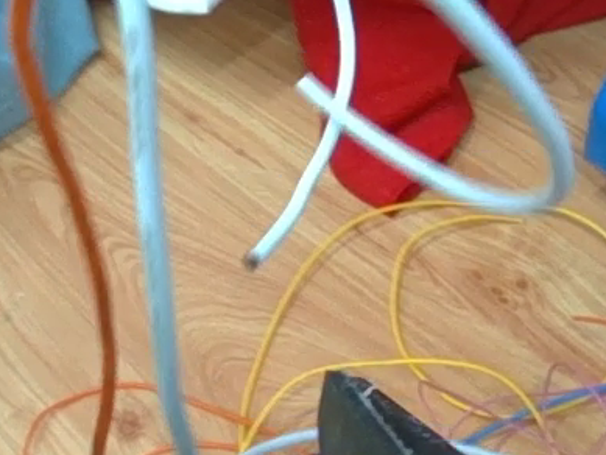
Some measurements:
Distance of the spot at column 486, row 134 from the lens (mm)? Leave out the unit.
500

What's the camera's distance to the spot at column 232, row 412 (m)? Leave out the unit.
0.419

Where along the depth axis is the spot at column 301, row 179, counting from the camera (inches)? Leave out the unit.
18.3

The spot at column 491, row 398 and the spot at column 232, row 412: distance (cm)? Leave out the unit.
10.4

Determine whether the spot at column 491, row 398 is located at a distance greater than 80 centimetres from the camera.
Nope.

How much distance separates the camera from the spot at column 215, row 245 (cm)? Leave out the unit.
47.7

